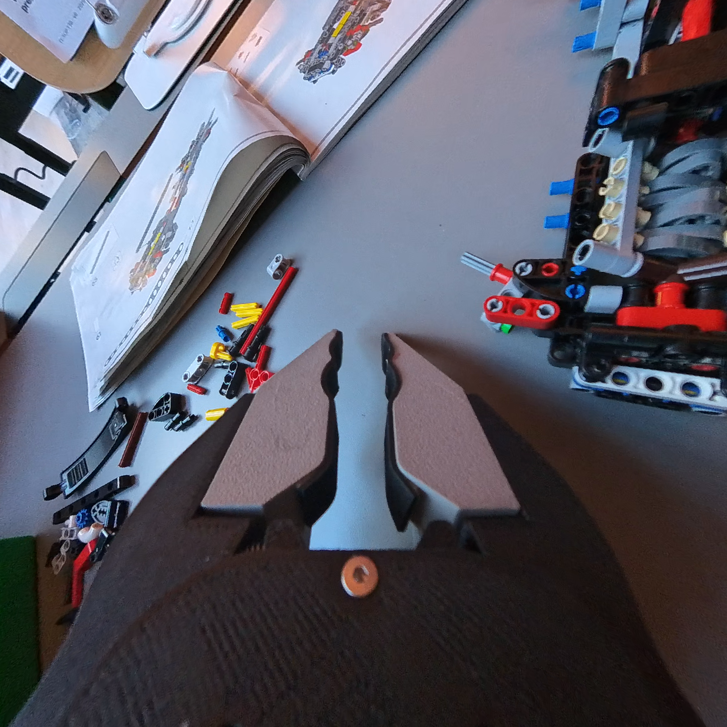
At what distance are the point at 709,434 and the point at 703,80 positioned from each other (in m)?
0.099

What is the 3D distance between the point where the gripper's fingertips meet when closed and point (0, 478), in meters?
0.414

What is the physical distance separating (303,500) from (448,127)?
199 millimetres

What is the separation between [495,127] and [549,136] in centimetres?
2.8

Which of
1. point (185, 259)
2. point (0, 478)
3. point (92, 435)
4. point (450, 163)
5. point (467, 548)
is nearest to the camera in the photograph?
point (467, 548)

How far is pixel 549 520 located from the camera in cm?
6.2

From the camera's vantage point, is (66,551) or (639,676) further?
(66,551)

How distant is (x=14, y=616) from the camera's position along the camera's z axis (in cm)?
21.6

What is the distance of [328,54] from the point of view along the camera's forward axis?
222 mm

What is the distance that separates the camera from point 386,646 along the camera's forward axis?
4.3 cm

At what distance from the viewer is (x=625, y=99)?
84mm

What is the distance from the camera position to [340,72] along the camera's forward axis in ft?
0.698

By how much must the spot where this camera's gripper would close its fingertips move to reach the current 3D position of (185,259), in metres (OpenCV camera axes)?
(-0.117, -0.054, 0.050)

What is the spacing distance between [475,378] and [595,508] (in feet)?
0.199

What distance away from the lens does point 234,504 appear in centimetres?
6.4

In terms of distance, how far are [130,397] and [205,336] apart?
8.7 centimetres

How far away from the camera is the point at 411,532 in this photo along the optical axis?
0.423 feet

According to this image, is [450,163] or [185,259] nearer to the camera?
[450,163]

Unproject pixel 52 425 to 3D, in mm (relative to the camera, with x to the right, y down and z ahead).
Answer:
(-290, 57, 284)

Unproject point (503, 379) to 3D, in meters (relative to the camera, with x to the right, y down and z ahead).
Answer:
(0.058, 0.007, 0.128)

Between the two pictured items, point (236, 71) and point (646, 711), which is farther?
point (236, 71)

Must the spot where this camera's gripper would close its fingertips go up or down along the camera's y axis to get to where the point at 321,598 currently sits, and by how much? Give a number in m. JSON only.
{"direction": "down", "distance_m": 0.051}

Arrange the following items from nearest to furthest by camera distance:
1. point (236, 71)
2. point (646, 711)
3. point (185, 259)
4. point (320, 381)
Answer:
point (646, 711), point (320, 381), point (185, 259), point (236, 71)

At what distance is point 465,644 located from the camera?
4.3cm

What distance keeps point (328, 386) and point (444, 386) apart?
1.51 inches

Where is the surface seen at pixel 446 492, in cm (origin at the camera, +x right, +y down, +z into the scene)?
(1.8, 2.8, 6.7)

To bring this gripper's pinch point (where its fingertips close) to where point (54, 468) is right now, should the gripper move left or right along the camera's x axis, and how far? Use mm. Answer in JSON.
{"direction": "left", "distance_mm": 268}
